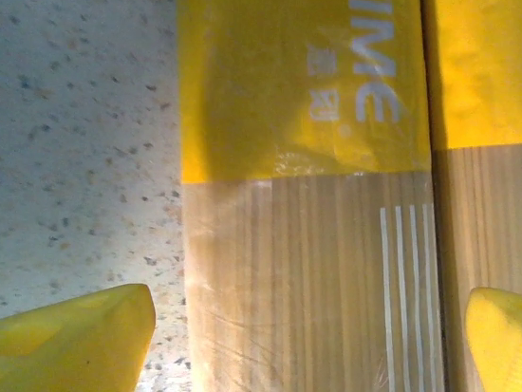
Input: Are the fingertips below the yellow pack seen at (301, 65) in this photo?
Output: yes
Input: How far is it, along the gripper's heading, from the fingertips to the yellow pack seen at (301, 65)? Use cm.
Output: 4.2cm
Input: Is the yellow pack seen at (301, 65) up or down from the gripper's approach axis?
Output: up
